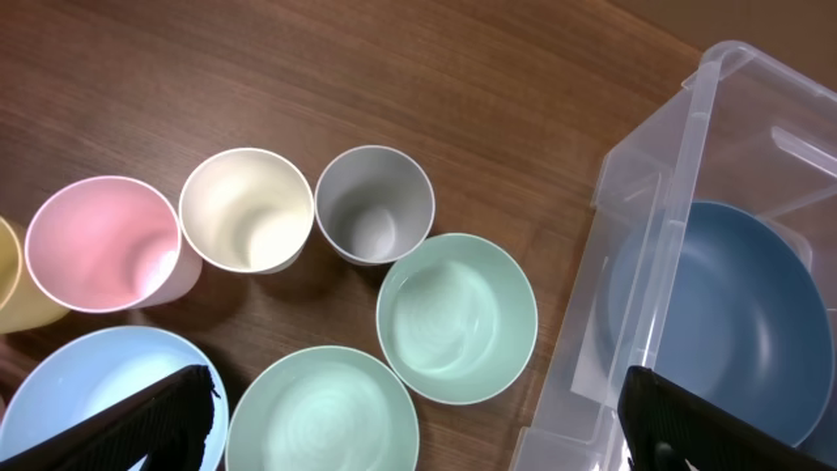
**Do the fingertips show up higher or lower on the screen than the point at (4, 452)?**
higher

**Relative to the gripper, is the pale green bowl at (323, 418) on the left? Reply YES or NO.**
YES

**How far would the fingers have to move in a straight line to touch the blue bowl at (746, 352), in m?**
0.404 m

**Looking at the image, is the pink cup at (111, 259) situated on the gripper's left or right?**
left

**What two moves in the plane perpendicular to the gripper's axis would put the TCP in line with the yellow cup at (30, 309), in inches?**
8.6 in left; 2.7 in down

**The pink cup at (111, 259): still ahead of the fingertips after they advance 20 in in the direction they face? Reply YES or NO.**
NO

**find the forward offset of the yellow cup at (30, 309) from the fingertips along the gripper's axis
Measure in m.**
0.124 m

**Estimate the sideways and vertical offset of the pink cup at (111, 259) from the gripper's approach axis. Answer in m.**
0.209 m left; 0.068 m down

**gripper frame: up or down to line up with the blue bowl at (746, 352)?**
down

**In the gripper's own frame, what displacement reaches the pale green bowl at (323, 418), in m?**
0.069 m left; 0.183 m down; 0.149 m forward

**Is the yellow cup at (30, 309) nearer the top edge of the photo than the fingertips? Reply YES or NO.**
YES

